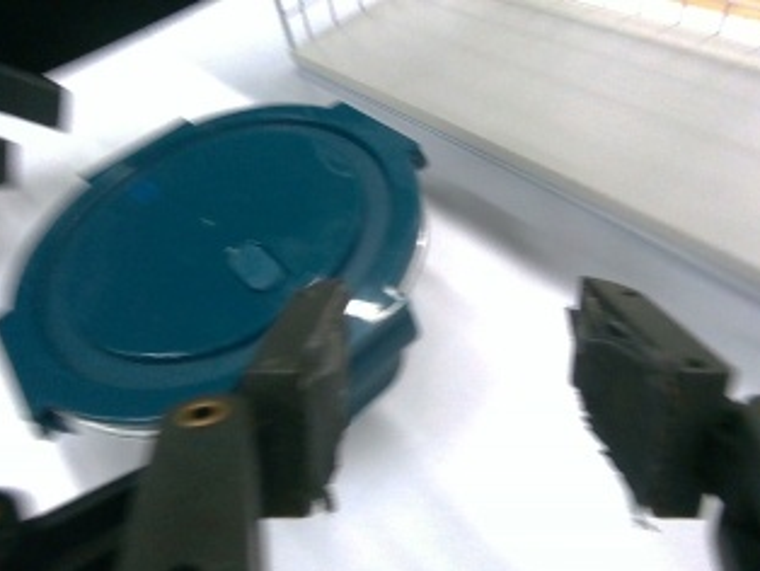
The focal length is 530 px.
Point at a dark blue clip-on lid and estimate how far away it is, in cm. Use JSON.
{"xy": [262, 202], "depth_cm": 18.9}
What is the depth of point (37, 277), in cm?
17.9
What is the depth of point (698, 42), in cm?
31.0
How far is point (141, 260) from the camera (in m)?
0.18
